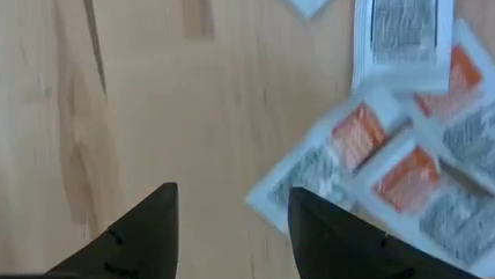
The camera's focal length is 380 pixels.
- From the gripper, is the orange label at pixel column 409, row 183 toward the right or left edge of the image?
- Right
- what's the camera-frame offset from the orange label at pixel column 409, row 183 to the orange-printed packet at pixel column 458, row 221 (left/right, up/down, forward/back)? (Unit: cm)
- 1.6 cm to the right, 1.3 cm down and 0.1 cm back
